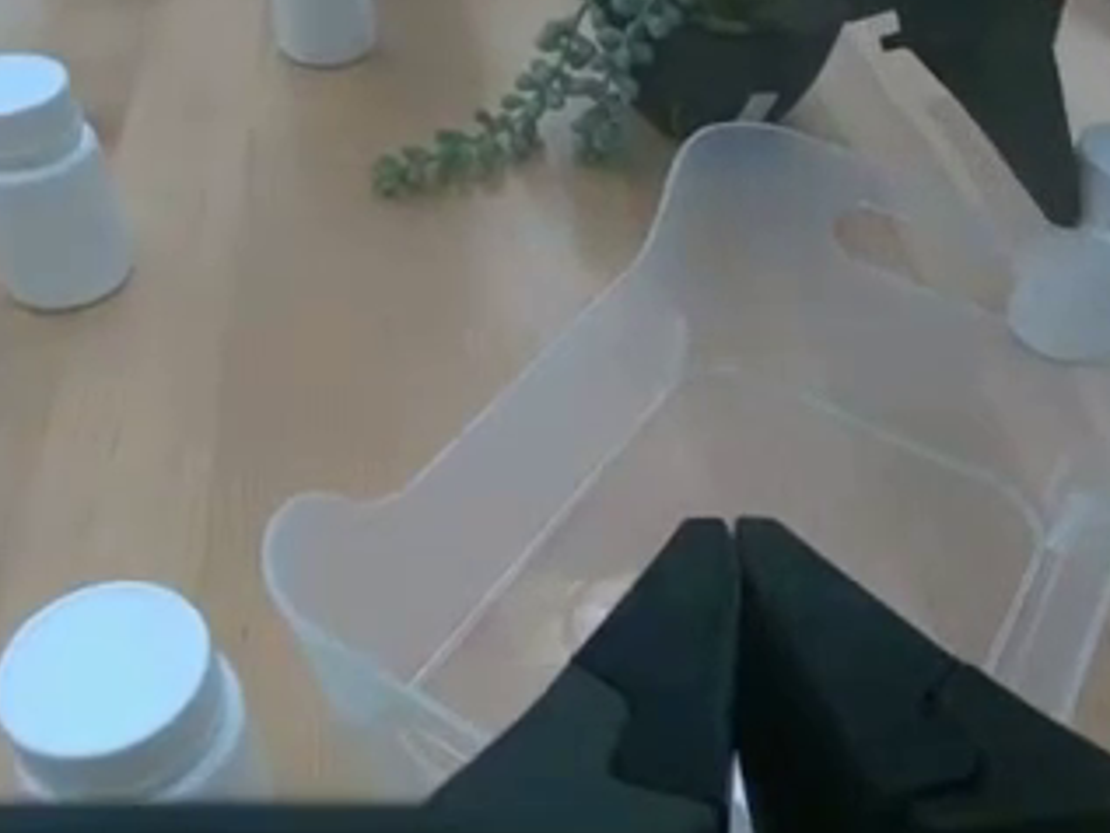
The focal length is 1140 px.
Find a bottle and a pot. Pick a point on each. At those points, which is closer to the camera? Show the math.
Bottle: at (36, 173), depth ≈ 33.0 cm
Pot: at (712, 68), depth ≈ 41.8 cm
Comparison: 33.0 < 41.8
Closer to the camera: bottle
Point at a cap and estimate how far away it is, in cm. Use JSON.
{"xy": [113, 698], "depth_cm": 19.3}
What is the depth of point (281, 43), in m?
0.489
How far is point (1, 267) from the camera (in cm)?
35.4
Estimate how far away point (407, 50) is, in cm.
50.0
